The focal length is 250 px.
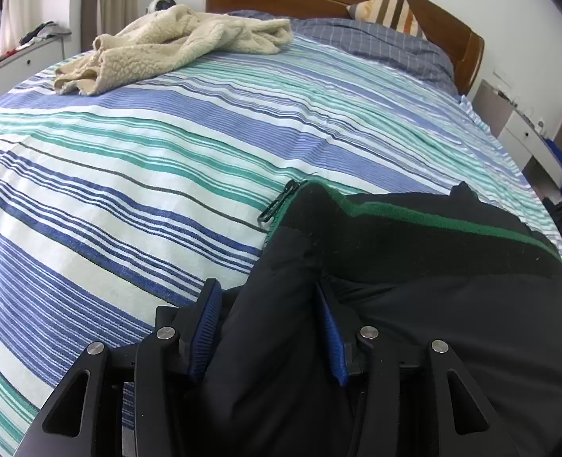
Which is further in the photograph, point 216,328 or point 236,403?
point 216,328

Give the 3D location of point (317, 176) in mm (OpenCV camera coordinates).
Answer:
(30, -42, 193)

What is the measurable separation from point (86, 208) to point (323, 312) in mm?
136

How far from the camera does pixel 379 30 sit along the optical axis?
90.4 cm

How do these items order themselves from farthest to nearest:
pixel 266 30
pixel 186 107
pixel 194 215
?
pixel 266 30, pixel 186 107, pixel 194 215

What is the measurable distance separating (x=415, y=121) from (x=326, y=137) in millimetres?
295

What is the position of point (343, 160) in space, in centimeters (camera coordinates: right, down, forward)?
(6.0, -6.3, 22.1)

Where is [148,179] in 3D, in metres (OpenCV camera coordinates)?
(-0.081, -0.030, 0.134)

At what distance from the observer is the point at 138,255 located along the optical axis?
0.107m

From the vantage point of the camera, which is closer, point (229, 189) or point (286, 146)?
point (229, 189)

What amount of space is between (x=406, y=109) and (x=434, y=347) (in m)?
0.539

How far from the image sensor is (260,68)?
0.351 meters

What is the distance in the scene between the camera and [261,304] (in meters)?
0.093

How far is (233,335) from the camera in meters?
0.085

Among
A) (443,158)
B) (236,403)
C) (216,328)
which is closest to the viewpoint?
(236,403)

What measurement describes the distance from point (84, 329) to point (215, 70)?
349 mm

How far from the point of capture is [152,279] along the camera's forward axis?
104mm

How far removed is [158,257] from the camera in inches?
4.37

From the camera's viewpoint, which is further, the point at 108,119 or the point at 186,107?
the point at 186,107

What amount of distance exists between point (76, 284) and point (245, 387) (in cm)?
9.1

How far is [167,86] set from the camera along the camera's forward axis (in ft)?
0.719

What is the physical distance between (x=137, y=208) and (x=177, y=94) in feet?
0.521

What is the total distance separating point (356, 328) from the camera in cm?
7.9
